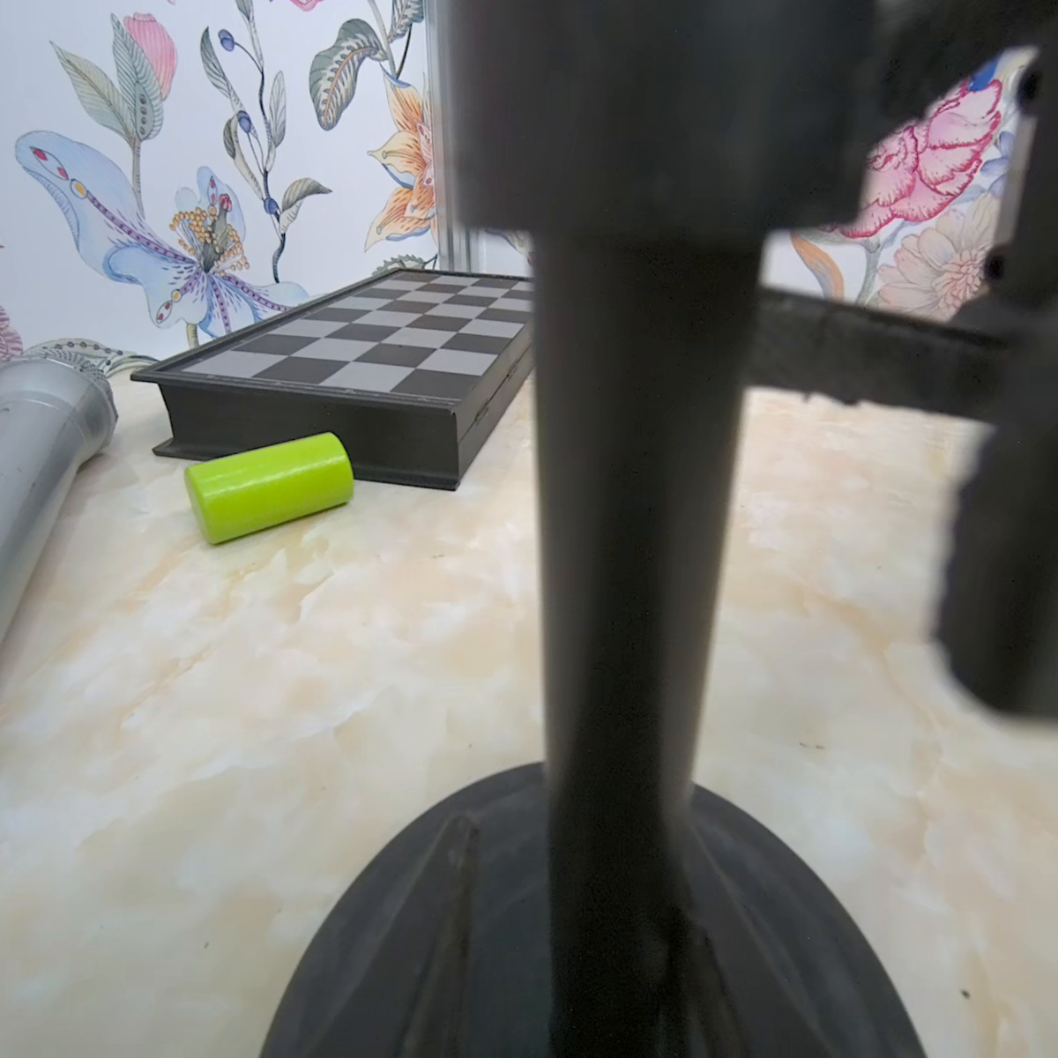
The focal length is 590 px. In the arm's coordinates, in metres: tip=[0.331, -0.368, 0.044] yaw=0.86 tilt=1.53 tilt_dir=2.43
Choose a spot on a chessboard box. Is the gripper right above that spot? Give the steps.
Chessboard box: at (410, 438)
Spot straight below the gripper: (560, 995)
Gap right in the picture ≈ -0.072 m
Gap up in the picture ≈ 0.198 m
Picture right, in the arm's axes = (cos(yaw), sin(yaw)) = (cos(0.86), sin(0.86)) = (0.652, 0.758)
Picture up, in the arm's axes = (-sin(yaw), cos(yaw)) = (-0.758, 0.652)
Move = gap right · picture right + gap up · picture up = -0.072 · (0.652, 0.758) + 0.198 · (-0.758, 0.652) = (-0.197, 0.075) m
Goal = tip + move = (0.331, -0.368) + (-0.197, 0.075) = (0.134, -0.293) m
Distance to move = √((-0.197)² + 0.075²) = 0.211 m
Lined up (within 0.02 m)? 0.211 ≥ 0.02, so no
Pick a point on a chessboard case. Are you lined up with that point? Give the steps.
Chessboard case: at (398, 365)
Spot straight below the gripper: (560, 995)
Gap right in the picture ≈ -0.090 m
Gap up in the picture ≈ 0.250 m
Picture right, in the arm's axes = (cos(yaw), sin(yaw)) = (cos(0.86), sin(0.86)) = (0.652, 0.758)
Picture up, in the arm's axes = (-sin(yaw), cos(yaw)) = (-0.758, 0.652)
Move = gap right · picture right + gap up · picture up = -0.090 · (0.652, 0.758) + 0.250 · (-0.758, 0.652) = (-0.248, 0.095) m
Goal = tip + move = (0.331, -0.368) + (-0.248, 0.095) = (0.083, -0.273) m
Distance to move = √((-0.248)² + 0.095²) = 0.266 m
Lined up (within 0.02 m)? 0.266 ≥ 0.02, so no
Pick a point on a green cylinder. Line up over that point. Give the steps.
Green cylinder: at (251, 490)
Spot straight below the gripper: (560, 995)
Gap right in the picture ≈ -0.121 m
Gap up in the picture ≈ 0.145 m
Picture right, in the arm's axes = (cos(yaw), sin(yaw)) = (cos(0.86), sin(0.86)) = (0.652, 0.758)
Picture up, in the arm's axes = (-sin(yaw), cos(yaw)) = (-0.758, 0.652)
Move = gap right · picture right + gap up · picture up = -0.121 · (0.652, 0.758) + 0.145 · (-0.758, 0.652) = (-0.189, 0.003) m
Goal = tip + move = (0.331, -0.368) + (-0.189, 0.003) = (0.142, -0.365) m
Distance to move = √((-0.189)² + 0.003²) = 0.189 m
Lined up already (within 0.02 m)? 0.189 ≥ 0.02, so no
